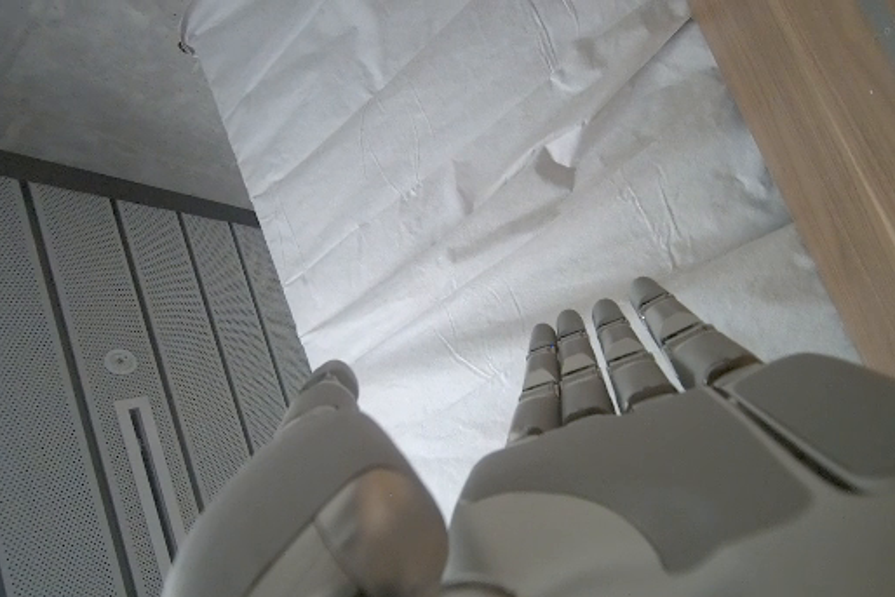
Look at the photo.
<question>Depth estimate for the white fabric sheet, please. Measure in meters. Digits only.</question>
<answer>0.719</answer>
